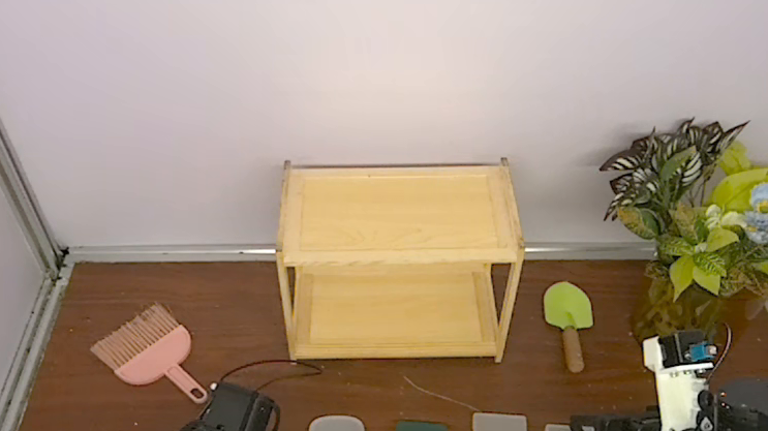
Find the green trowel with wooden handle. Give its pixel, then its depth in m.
(567, 307), 1.157 m
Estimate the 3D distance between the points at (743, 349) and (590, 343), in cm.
21.6
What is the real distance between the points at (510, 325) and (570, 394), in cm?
13.8
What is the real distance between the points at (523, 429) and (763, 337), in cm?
42.7
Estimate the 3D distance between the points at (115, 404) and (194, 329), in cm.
15.9
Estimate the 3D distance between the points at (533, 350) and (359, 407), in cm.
27.0
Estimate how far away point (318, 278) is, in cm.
118.0
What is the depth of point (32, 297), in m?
1.243
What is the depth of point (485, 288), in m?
1.160
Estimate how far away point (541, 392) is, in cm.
105.8
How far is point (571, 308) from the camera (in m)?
1.158
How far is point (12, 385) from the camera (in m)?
1.142
